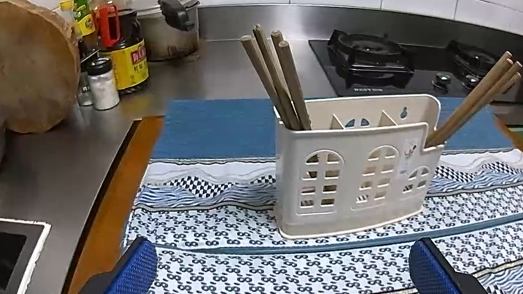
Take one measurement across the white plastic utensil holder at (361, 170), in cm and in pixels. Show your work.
Real span ≈ 15.3 cm
Edge pixels: (354, 97), (361, 229)
Span in pixels = √((361 - 354)² + (229 - 97)²) = 132 px
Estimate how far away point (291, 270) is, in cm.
32.5
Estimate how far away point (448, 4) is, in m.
1.023
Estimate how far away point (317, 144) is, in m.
0.286
